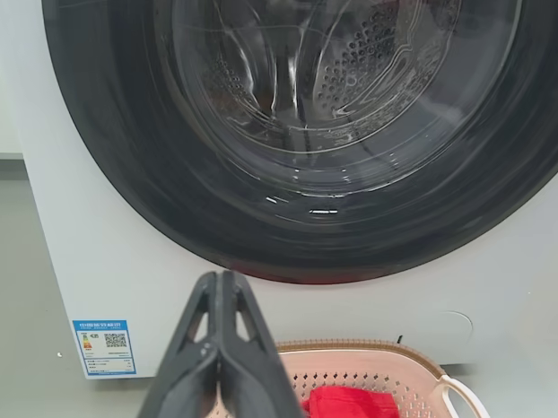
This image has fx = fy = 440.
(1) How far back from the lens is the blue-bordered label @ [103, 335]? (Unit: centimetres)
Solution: 56.4 centimetres
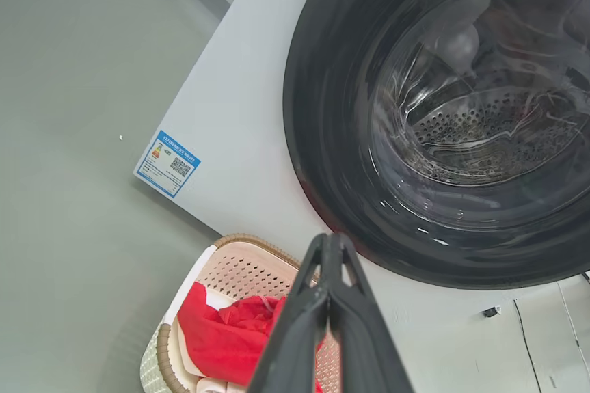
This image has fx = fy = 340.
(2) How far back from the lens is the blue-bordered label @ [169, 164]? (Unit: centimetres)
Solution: 49.0 centimetres
